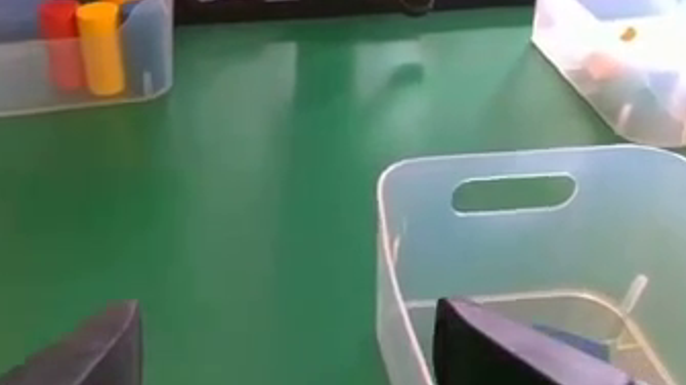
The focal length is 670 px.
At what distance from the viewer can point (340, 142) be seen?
451 mm

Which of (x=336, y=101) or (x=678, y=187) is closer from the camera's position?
(x=678, y=187)

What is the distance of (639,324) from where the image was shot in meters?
0.336

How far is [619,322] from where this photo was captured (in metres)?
0.340

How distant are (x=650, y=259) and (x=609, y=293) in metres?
0.029

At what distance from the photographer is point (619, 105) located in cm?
47.1

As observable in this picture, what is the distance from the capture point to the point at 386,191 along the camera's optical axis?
28.4 centimetres

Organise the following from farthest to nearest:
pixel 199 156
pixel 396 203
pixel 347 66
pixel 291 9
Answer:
pixel 291 9 → pixel 347 66 → pixel 199 156 → pixel 396 203

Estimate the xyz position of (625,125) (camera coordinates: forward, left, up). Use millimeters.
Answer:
(471, -181, 43)

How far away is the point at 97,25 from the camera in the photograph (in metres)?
0.441

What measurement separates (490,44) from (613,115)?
0.140m

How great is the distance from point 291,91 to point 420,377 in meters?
0.309

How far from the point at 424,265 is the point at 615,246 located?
8.9cm

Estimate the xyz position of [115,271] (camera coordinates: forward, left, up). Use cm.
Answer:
(33.8, 12.0, -4.1)

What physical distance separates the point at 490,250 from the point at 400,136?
0.509 feet

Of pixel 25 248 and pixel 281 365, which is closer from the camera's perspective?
pixel 281 365

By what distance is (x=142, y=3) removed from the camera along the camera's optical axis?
0.438 meters

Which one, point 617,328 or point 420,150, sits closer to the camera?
point 617,328

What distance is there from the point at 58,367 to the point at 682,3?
2.066 feet

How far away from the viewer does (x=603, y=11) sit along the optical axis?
57.7 centimetres

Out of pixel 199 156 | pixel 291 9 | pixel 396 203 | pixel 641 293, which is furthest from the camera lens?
pixel 291 9

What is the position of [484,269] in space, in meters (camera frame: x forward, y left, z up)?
(0.332, -0.065, -0.037)

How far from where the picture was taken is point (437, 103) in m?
0.501
